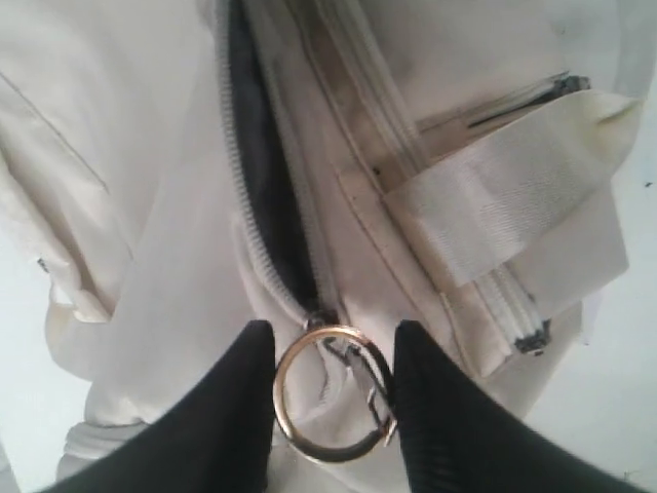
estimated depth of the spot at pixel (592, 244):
0.192 m.
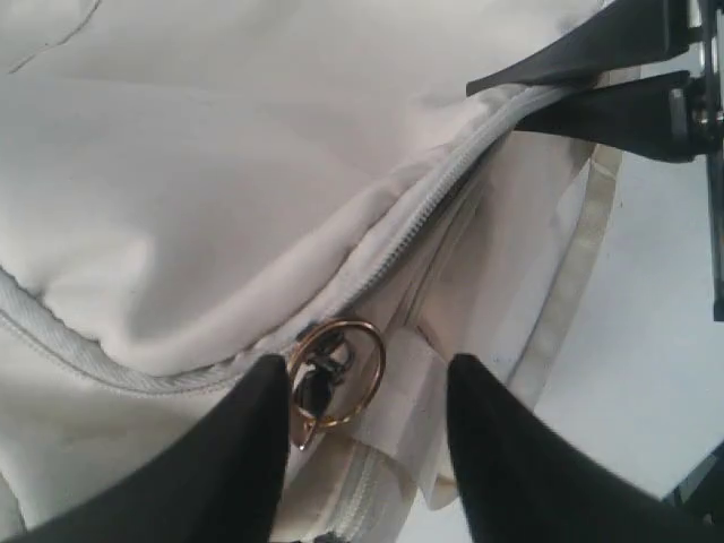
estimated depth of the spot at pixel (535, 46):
0.219 m.
